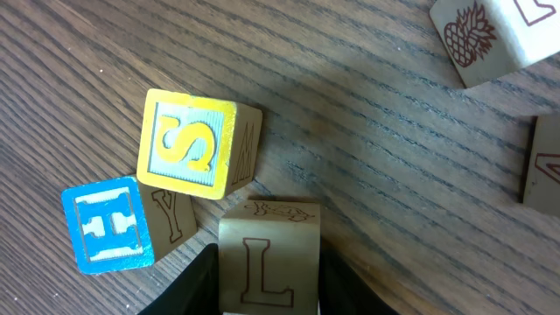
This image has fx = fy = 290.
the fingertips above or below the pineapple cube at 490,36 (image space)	below
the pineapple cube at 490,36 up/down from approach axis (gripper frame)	69mm up
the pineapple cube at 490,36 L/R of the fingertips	right
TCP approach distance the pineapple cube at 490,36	9mm
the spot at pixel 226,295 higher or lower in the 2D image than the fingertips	lower
